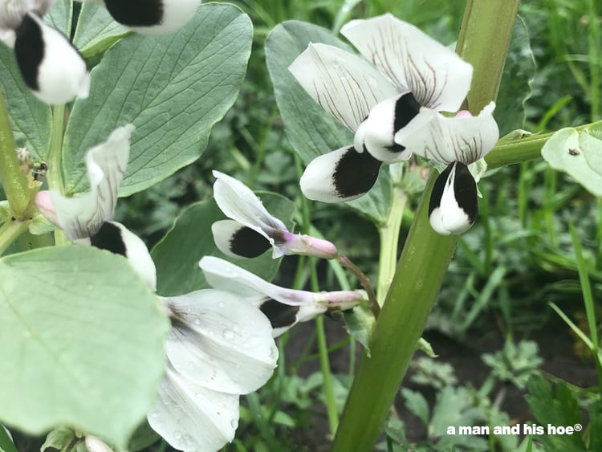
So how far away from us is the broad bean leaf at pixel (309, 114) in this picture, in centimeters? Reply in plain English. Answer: Measured from the camera, the broad bean leaf at pixel (309, 114) is 24.6 cm away.
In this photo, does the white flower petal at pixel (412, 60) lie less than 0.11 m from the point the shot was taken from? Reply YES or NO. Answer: NO
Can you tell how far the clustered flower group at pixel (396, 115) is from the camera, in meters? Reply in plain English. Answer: The clustered flower group at pixel (396, 115) has a depth from the camera of 0.183 m.
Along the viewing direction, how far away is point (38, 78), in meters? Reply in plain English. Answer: The depth of point (38, 78) is 0.166 m.
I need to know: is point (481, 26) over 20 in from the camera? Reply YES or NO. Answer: NO
